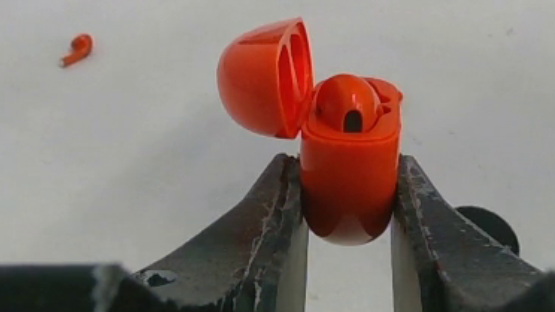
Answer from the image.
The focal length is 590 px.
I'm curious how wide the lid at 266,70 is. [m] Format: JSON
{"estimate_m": 0.021}
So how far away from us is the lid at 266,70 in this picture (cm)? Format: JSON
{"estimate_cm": 11.6}
